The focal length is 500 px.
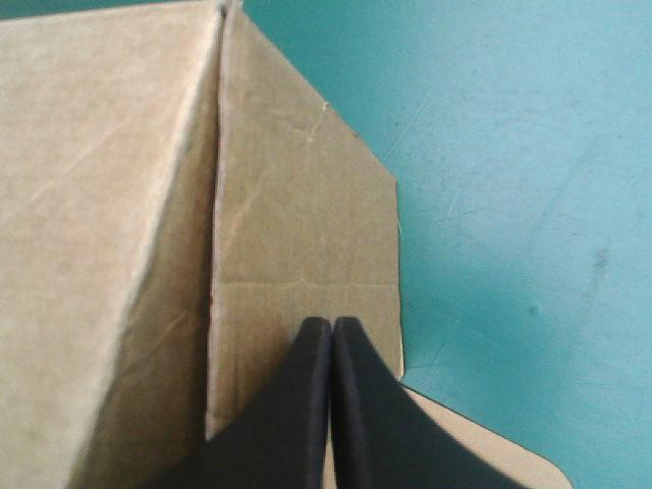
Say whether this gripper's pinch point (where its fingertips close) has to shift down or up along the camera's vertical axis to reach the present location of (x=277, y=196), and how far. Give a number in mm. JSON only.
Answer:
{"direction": "up", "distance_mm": 38}

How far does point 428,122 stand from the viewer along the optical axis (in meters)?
0.27

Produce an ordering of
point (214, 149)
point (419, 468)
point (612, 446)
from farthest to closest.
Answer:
1. point (612, 446)
2. point (214, 149)
3. point (419, 468)

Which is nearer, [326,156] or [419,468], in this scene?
[419,468]

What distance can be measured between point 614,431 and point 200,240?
0.22m

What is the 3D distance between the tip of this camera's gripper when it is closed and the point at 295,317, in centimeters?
1.2

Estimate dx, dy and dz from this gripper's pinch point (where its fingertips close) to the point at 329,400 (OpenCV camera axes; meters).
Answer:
(0.000, 0.004, -0.020)

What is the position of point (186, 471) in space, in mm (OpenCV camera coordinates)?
(-17, 30, 62)

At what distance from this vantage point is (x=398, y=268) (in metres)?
0.26

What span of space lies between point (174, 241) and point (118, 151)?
1.9 centimetres

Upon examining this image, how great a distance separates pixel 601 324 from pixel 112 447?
0.22 metres

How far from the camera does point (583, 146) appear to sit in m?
0.24

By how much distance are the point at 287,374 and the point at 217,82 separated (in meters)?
0.06

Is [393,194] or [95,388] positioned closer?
[95,388]

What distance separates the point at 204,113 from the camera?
9.2 centimetres

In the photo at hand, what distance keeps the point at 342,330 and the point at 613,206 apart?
0.605 feet

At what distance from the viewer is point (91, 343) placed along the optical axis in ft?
0.26

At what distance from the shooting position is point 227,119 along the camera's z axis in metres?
0.10

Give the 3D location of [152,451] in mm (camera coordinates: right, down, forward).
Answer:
(-28, 38, 83)

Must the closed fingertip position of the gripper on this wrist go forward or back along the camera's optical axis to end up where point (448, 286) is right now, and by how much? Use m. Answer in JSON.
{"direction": "forward", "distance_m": 0.133}

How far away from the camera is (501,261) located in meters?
0.25

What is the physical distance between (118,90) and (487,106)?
0.20 metres

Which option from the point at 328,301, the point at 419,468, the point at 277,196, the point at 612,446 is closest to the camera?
the point at 419,468

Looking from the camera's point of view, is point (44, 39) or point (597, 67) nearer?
point (44, 39)

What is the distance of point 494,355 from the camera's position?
24.6 centimetres

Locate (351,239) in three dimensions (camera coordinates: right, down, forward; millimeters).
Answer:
(9, 7, 176)

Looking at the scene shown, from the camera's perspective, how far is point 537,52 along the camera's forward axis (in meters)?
0.25
